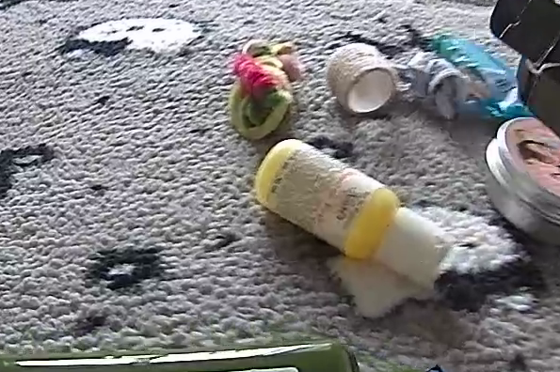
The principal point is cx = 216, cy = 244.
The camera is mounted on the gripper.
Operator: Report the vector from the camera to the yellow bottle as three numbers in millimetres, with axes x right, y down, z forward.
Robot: (33, -13, 224)
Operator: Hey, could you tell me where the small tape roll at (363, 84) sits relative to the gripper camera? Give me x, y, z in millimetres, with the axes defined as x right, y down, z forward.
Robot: (77, -74, 302)
